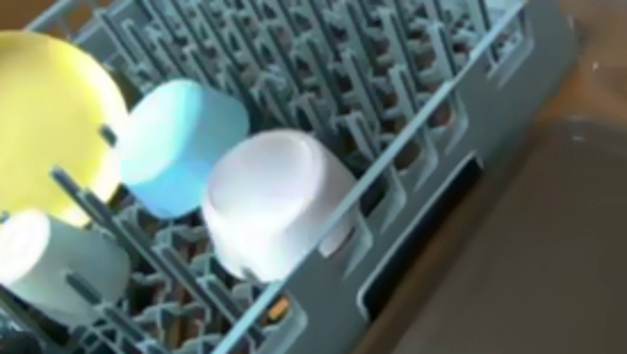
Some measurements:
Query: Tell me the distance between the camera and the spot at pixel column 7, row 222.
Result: 23.3 inches.
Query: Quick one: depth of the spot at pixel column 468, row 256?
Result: 21.3 inches.
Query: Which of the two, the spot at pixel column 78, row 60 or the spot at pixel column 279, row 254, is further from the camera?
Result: The spot at pixel column 78, row 60.
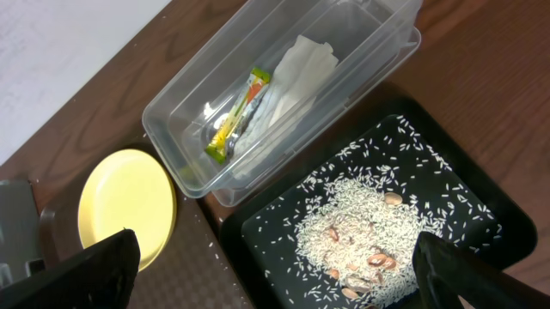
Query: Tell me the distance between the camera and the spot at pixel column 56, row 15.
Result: 16.0 inches.
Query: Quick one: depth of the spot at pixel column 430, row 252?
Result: 3.3 inches.
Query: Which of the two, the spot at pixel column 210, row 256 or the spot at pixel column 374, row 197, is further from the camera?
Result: The spot at pixel column 210, row 256.
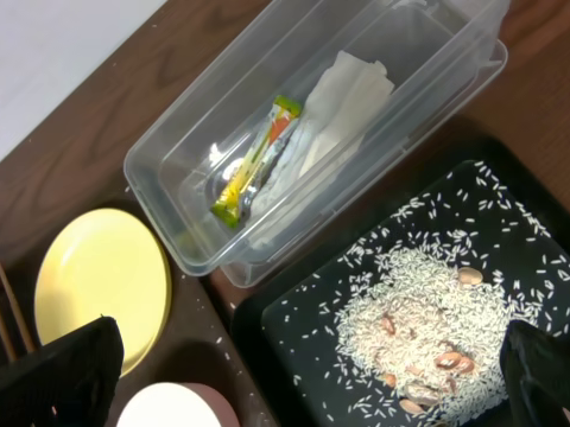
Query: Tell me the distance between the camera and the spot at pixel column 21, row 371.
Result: 2.7 inches.
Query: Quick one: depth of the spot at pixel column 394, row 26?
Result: 14.2 inches.
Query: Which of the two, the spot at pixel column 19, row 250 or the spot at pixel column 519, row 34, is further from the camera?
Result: The spot at pixel column 19, row 250.
